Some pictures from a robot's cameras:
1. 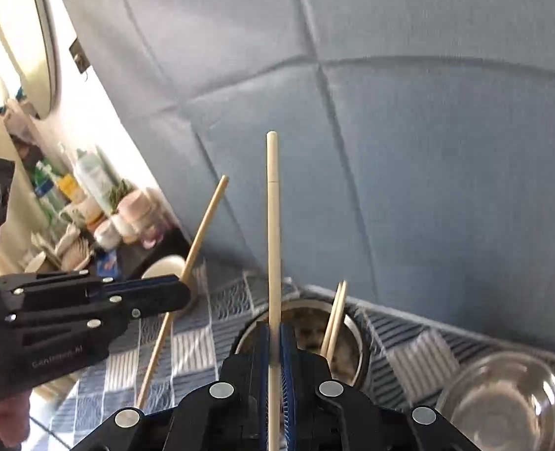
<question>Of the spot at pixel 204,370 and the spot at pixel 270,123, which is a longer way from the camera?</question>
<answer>spot at pixel 204,370</answer>
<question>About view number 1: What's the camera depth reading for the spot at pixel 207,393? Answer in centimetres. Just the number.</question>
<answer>7.2</answer>
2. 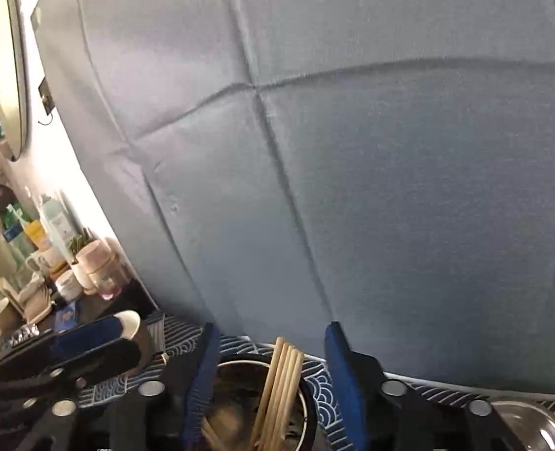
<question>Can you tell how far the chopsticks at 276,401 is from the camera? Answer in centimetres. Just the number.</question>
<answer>16.9</answer>
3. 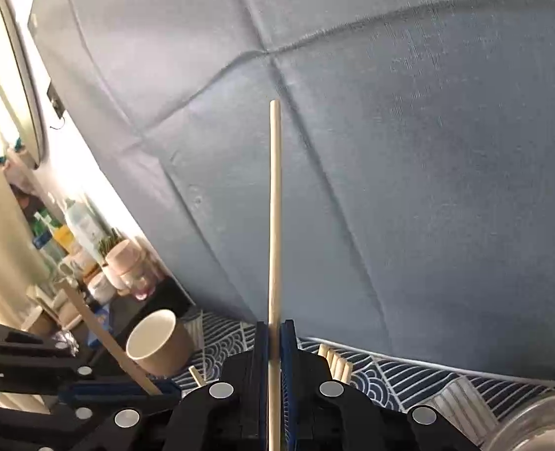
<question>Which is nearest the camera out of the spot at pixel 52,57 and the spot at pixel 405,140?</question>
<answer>spot at pixel 405,140</answer>
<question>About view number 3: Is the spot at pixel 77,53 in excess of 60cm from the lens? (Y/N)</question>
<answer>N.</answer>
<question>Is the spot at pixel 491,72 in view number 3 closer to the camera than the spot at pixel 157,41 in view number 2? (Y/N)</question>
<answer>Y.</answer>
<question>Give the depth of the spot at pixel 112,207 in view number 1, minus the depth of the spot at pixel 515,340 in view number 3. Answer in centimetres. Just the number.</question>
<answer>40.9</answer>
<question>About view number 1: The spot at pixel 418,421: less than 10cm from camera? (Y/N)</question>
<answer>Y.</answer>
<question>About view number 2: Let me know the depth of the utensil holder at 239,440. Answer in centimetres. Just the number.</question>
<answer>18.4</answer>
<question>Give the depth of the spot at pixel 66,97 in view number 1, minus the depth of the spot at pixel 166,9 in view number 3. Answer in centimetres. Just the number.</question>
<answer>32.5</answer>
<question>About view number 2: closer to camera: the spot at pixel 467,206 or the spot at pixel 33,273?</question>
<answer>spot at pixel 467,206</answer>
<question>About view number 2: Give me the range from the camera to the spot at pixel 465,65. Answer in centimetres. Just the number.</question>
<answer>12.5</answer>
